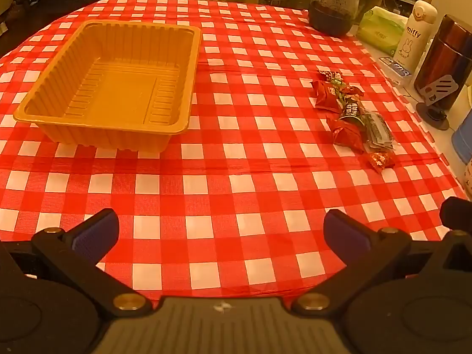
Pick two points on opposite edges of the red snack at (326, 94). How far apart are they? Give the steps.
True span ≈ 4.7 cm
Opposite edges: (325, 82), (328, 110)
Span in pixels = sqrt((328 - 325)^2 + (110 - 82)^2) = 28 px
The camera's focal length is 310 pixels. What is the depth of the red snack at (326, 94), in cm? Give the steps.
Depth = focal length * true span / span in pixels = 310 * 4.7 / 28 = 52.0 cm
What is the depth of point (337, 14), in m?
0.71
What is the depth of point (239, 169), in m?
0.39
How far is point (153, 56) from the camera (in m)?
0.54
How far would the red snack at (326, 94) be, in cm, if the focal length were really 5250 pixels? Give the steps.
Depth = focal length * true span / span in pixels = 5250 * 4.7 / 28 = 881.2 cm
